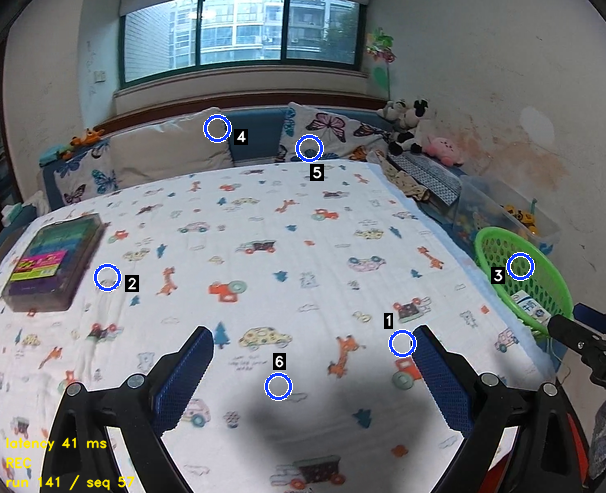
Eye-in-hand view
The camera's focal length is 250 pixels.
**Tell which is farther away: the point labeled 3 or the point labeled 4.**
the point labeled 4

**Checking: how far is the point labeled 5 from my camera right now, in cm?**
approximately 118.2 centimeters

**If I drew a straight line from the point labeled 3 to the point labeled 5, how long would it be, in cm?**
approximately 103.9 centimeters

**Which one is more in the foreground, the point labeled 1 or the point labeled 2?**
the point labeled 1

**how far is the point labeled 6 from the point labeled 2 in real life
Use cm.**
approximately 29.7 centimeters

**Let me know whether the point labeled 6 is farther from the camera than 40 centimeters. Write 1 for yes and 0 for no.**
0

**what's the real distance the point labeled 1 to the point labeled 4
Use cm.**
approximately 119.0 centimeters

